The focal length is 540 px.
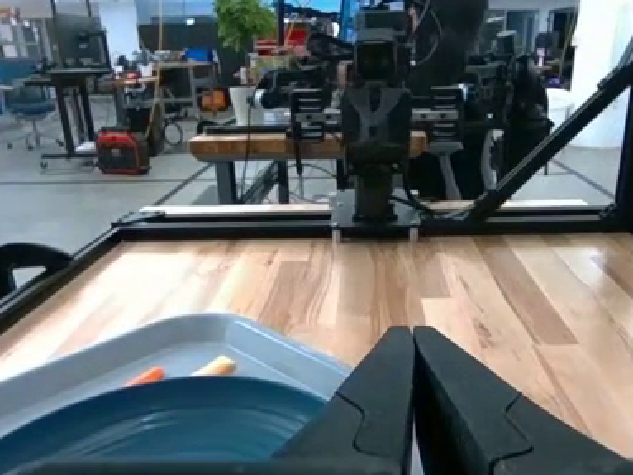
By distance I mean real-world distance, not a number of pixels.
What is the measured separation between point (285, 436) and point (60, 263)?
0.42m

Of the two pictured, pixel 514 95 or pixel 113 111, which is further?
pixel 113 111

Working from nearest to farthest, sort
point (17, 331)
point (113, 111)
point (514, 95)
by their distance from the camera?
point (17, 331) → point (514, 95) → point (113, 111)

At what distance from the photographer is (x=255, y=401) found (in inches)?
14.38

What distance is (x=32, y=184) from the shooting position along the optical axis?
15.833ft

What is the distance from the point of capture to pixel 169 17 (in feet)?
17.13

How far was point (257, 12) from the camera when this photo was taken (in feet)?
6.51

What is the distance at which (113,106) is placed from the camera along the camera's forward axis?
222.94 inches

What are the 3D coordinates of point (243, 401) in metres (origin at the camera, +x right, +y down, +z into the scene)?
(-0.049, 0.112, 0.367)

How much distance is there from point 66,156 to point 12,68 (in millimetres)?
892

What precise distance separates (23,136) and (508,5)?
16.010ft

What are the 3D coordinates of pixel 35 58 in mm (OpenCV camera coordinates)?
(-2646, -1686, 5381)

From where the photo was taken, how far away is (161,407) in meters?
0.37

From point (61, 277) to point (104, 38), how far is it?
5292 millimetres

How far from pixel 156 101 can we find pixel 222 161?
3.67m

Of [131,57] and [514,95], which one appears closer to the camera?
[514,95]

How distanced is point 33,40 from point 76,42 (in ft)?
1.50

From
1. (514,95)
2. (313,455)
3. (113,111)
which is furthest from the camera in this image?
(113,111)

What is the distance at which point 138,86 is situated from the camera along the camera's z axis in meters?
5.27

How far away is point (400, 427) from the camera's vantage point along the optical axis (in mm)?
64

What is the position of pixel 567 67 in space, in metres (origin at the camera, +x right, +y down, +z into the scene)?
(2.306, -1.564, 4.761)

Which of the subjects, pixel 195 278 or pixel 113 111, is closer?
pixel 195 278

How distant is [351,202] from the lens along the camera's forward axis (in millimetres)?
824
